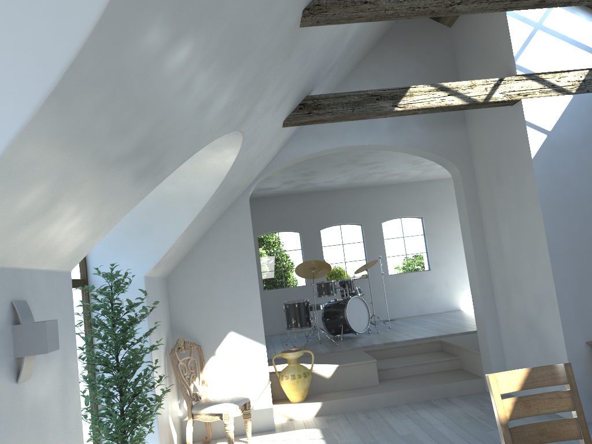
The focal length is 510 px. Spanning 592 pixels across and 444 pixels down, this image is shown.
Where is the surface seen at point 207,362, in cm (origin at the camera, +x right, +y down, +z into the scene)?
(-99, 157, 572)

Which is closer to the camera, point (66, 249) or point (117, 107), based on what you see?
point (117, 107)

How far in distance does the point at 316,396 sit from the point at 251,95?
429cm

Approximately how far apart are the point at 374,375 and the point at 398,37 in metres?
4.26

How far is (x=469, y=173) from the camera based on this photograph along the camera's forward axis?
6.22 meters

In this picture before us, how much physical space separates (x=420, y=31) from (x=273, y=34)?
13.9ft

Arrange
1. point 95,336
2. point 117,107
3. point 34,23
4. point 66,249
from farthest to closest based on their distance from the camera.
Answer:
point 95,336 → point 66,249 → point 117,107 → point 34,23

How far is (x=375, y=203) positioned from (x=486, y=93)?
6430 mm

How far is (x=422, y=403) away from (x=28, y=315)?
4.99m

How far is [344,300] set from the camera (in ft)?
28.9

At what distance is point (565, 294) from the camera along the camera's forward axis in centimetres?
482

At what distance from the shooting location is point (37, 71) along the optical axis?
4.71 ft

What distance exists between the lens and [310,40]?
3483 millimetres

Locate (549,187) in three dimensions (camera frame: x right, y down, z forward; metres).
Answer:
(2.44, -0.33, 4.93)

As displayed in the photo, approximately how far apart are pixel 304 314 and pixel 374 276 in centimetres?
298

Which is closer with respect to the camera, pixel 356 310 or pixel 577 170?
pixel 577 170

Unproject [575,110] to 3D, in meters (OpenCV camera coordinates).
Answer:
(2.75, -1.10, 5.05)

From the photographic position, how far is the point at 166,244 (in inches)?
183

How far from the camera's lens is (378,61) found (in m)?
6.30

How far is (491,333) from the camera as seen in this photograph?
6.01 metres

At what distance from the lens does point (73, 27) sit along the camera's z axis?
4.60 ft

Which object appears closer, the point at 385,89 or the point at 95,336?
the point at 95,336

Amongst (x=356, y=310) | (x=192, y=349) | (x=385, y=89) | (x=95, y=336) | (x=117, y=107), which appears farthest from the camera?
(x=356, y=310)
